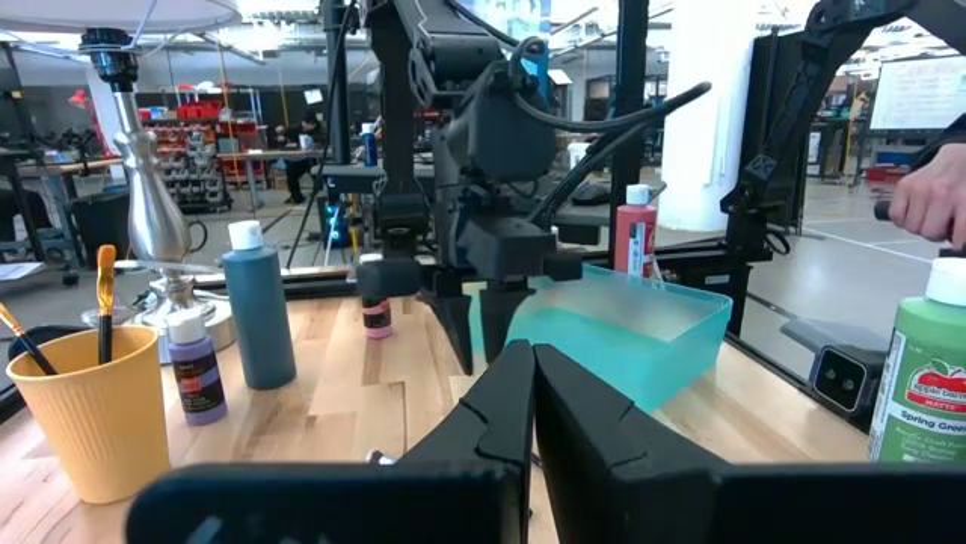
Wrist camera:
If something were placed exactly halfway between the yellow cup and the teal bottle at pixel (x=252, y=269), would it appear to the left of the yellow cup? Answer: no
Trimming the image upward from its lower edge, which of the yellow cup or the teal bottle at pixel (x=252, y=269) is the last to be trimmed off? Answer: the teal bottle
A gripper sweeps horizontally across the image from the left edge to the right edge. Which does it pass first, the teal bottle at pixel (x=252, y=269) or the yellow cup? Answer: the yellow cup
Cropping away the half of the image with the purple bottle at pixel (x=189, y=340), which half would be kept, left or right? Answer: right
If you had to nudge the purple bottle at pixel (x=189, y=340) out of the gripper's reach, which direction, right or left, in the camera frame would you nudge it? Answer: left
After mirroring the image top-to-bottom, which would appear higher, the yellow cup or the teal bottle at pixel (x=252, y=269)? Answer: the yellow cup
